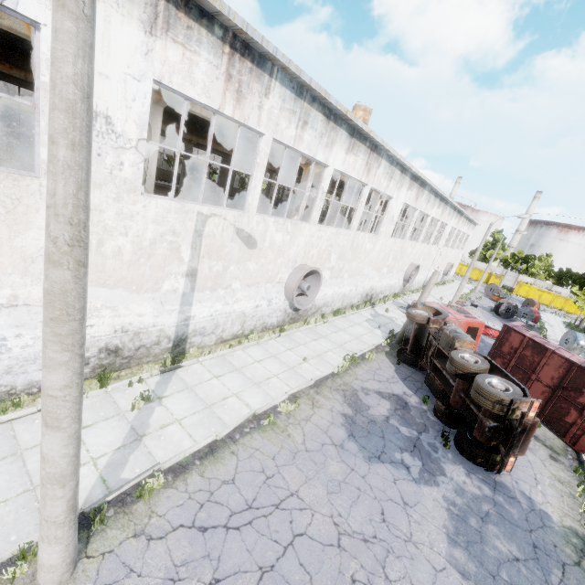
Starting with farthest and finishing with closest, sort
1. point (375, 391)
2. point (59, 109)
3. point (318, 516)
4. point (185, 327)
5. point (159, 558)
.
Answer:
point (375, 391), point (185, 327), point (318, 516), point (159, 558), point (59, 109)

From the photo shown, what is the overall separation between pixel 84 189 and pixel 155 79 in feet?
18.7

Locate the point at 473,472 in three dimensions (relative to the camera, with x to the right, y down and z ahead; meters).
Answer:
(5.66, 5.63, 9.16)

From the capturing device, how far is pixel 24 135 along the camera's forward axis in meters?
18.3

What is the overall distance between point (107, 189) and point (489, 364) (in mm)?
12901

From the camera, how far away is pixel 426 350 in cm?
1420

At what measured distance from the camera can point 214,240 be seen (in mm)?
9797

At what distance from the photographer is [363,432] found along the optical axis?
948 cm

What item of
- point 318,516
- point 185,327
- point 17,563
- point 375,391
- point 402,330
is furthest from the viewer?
point 402,330

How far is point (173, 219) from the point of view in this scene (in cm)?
842

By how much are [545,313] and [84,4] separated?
195ft

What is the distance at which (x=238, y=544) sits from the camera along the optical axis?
5648mm

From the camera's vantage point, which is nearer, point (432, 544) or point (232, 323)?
point (432, 544)

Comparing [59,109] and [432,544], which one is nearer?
[59,109]

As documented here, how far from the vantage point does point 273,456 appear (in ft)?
25.3

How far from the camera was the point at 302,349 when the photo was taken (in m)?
13.5

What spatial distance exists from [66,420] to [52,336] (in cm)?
114

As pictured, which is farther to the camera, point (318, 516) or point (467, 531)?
point (467, 531)

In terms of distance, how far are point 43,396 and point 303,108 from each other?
10921mm

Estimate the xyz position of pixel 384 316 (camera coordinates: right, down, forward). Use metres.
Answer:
(6.76, 1.78, 21.53)

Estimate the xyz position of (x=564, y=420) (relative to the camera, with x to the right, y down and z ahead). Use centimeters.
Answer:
(1148, 542, 1235)

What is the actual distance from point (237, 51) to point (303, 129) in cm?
349

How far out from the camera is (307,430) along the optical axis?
8922mm
